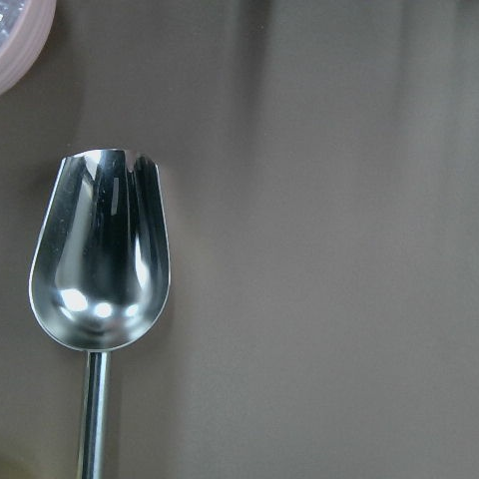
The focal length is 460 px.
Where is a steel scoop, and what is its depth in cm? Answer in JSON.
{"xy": [100, 259], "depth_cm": 32.2}
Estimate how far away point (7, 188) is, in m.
0.347
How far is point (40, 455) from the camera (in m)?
0.359
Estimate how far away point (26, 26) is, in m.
0.258
